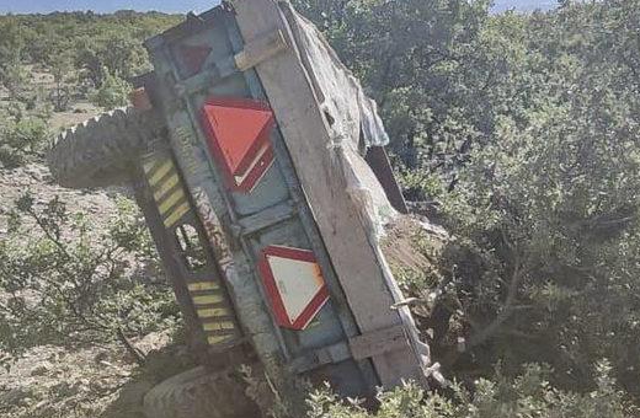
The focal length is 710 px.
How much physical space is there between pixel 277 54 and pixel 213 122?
0.56 metres

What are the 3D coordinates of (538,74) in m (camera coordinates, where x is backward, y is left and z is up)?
(-11.82, -3.65, 2.25)

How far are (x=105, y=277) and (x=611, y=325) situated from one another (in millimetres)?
4467

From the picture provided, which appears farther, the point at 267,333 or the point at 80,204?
the point at 80,204

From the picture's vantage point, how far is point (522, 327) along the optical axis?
4742 mm

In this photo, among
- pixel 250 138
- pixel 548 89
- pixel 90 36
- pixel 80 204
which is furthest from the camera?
pixel 90 36

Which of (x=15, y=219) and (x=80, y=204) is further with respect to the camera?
(x=80, y=204)

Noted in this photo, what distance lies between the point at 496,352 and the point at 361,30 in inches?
285

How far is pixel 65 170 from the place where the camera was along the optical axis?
472cm

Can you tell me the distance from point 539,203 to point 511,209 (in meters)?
0.28

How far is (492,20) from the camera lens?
11728 mm

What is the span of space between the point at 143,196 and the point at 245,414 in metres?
1.67

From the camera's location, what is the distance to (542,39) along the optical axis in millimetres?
9677

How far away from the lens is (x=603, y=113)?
188 inches

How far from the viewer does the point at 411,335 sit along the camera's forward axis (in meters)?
4.33

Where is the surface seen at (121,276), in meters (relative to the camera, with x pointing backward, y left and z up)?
(-6.68, 1.89, -0.64)

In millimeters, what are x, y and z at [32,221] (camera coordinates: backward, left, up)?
(-12650, 5172, -232)

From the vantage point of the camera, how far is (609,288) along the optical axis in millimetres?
4187

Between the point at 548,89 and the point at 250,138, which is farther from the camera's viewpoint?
the point at 548,89

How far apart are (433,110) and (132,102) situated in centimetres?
680

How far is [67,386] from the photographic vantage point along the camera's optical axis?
659 cm

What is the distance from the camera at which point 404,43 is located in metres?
10.7

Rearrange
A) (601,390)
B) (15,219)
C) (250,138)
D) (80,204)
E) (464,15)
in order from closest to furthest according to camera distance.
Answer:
(601,390), (250,138), (15,219), (464,15), (80,204)
